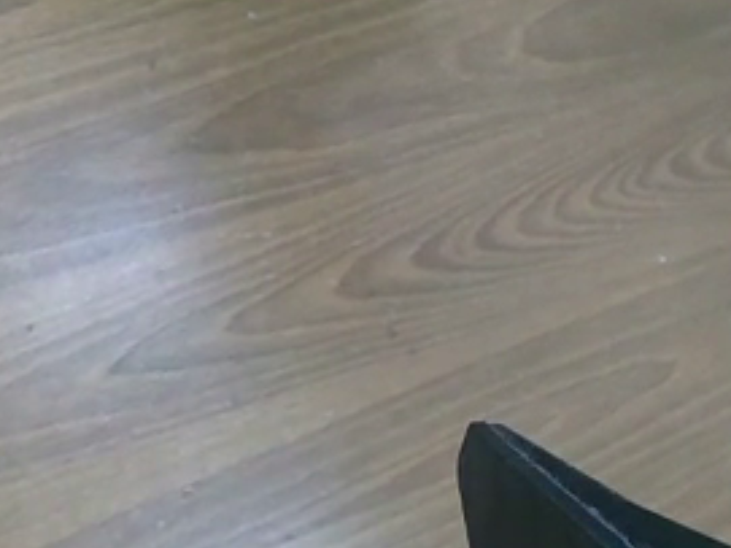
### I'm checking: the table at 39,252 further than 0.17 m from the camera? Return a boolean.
True

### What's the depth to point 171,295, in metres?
0.359

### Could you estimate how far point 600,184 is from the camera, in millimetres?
460

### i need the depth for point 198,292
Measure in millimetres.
365

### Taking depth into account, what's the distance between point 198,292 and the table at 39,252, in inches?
2.2

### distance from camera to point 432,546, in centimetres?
39.1

